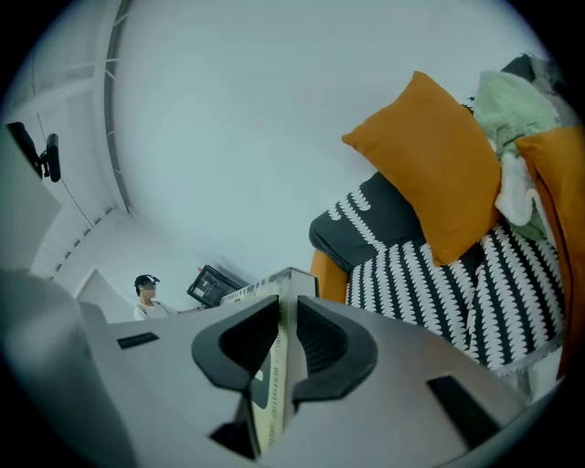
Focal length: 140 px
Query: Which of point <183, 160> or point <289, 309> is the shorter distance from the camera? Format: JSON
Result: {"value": "point <289, 309>"}
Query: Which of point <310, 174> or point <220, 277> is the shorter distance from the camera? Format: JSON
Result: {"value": "point <310, 174>"}
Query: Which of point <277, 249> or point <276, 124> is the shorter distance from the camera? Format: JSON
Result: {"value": "point <276, 124>"}
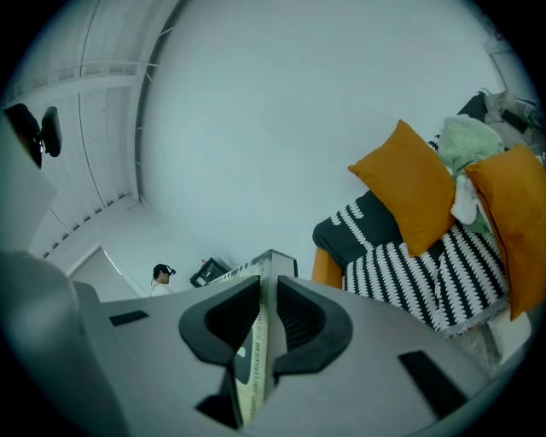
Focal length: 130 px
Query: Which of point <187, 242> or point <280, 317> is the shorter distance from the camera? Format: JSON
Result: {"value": "point <280, 317>"}
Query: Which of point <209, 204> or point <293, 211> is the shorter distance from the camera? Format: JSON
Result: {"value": "point <293, 211>"}
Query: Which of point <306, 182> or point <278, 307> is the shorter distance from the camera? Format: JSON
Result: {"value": "point <278, 307>"}
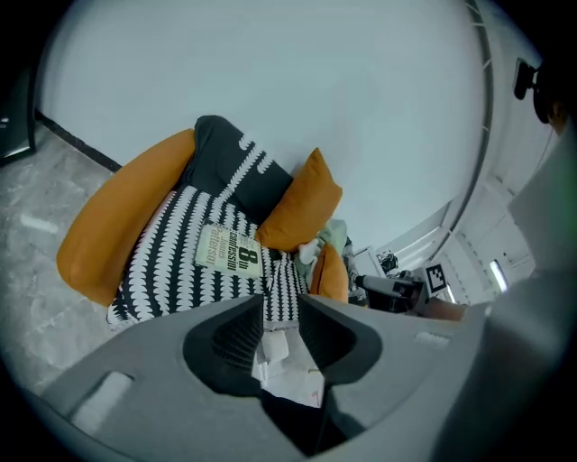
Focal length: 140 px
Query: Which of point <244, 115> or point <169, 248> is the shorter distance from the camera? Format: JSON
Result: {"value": "point <169, 248>"}
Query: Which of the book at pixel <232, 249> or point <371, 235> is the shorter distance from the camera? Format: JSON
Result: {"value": "book at pixel <232, 249>"}
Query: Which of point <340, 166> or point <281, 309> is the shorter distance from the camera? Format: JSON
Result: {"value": "point <281, 309>"}
